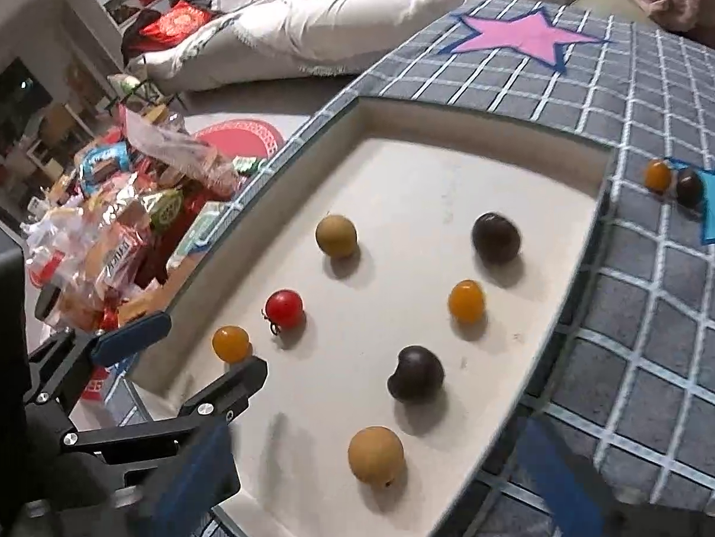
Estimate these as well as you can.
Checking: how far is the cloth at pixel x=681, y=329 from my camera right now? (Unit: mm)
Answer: Roughly 149 millimetres.
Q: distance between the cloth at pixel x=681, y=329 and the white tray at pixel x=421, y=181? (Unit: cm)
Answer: Roughly 19.4 centimetres.
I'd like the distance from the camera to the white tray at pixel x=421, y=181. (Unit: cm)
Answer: Roughly 24.1 centimetres.
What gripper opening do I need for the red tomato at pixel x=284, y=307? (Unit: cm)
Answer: Roughly 2.5 centimetres.
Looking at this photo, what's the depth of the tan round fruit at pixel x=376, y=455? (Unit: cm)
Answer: Roughly 14.9 centimetres.
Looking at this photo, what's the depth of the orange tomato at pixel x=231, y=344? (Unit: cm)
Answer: Roughly 20.7 centimetres.
